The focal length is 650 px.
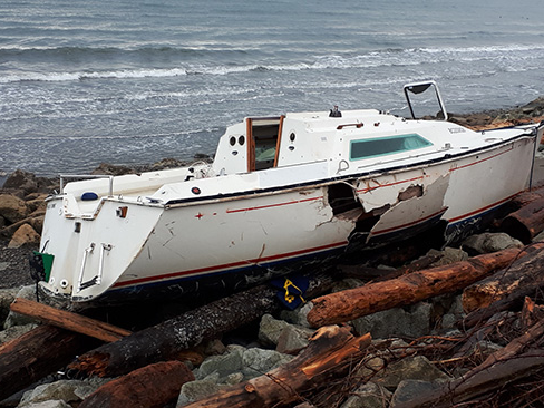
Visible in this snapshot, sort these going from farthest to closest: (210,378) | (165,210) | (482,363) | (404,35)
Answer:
(404,35) > (165,210) > (210,378) > (482,363)

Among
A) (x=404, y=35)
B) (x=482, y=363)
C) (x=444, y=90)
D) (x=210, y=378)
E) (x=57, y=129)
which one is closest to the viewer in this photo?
(x=482, y=363)

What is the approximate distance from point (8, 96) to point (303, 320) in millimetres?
20694

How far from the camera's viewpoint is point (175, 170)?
31.6 ft

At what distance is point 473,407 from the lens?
4.10m

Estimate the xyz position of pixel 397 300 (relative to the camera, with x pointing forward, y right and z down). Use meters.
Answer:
(7.02, 1.37, 1.05)

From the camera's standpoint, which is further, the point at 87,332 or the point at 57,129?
the point at 57,129

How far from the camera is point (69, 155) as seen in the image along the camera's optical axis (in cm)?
1827

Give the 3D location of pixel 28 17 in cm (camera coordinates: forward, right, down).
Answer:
(4083, -1512, -1160)

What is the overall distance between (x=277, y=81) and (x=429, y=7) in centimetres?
5132

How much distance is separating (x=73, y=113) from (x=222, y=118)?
5.18m

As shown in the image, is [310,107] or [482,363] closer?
[482,363]

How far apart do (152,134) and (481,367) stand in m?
17.3

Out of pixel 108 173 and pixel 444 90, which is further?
pixel 444 90

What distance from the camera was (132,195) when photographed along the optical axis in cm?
885

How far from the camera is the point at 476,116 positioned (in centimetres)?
2208

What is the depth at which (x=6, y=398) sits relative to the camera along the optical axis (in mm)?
6386

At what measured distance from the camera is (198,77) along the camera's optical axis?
29930 millimetres

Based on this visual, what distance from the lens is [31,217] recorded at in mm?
12224

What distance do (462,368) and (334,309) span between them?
6.71 ft

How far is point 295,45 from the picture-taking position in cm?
3972

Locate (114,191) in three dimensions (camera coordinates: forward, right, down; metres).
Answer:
(8.88, -2.14, -0.17)

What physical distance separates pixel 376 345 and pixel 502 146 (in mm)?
5596
